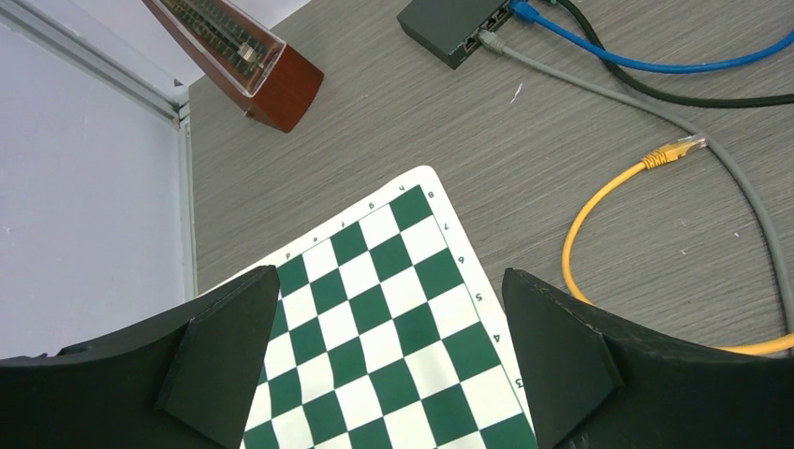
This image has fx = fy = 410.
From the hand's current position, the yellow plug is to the right.
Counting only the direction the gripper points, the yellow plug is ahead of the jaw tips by 6 in.
